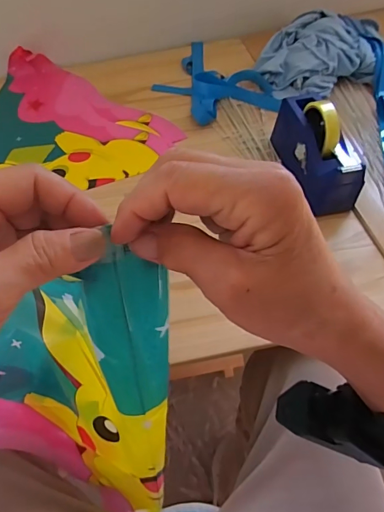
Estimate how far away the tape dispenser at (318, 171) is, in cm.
65.5
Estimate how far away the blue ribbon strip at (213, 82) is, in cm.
85.4
